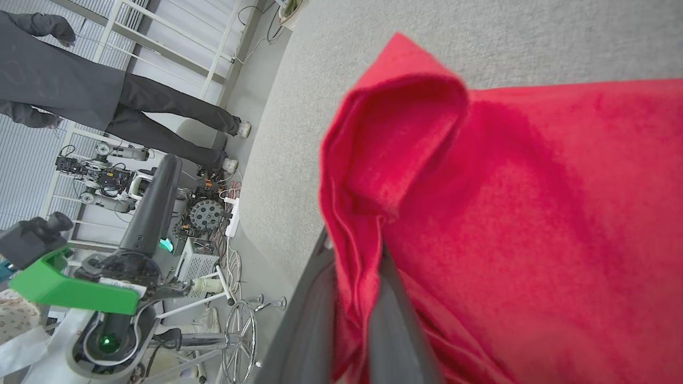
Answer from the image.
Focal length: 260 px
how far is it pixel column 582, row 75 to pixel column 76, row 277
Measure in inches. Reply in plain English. I'd say 13.3 inches.
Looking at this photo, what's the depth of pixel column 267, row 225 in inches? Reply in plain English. Maybe 13.7 inches.
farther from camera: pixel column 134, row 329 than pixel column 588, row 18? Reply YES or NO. YES
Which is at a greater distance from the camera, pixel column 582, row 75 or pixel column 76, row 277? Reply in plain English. That's pixel column 76, row 277.
